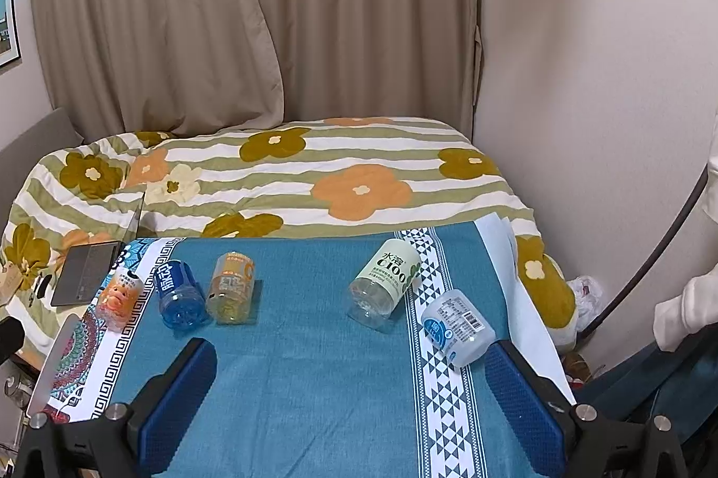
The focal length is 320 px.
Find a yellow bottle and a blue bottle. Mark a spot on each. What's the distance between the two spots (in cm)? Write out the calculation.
Yellow bottle: at (231, 285), depth ≈ 38.5 cm
Blue bottle: at (182, 295), depth ≈ 37.3 cm
Difference in the image plane ≈ 6.8 cm
Depth difference = 38.5 − 37.3 = 1.2 cm
Distance = √(difference in the image plane² + depth difference²) = √(6.8² + 1.2²) = 6.9 cm
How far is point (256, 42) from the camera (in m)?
1.063
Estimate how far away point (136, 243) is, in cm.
53.8
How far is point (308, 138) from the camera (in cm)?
117.2
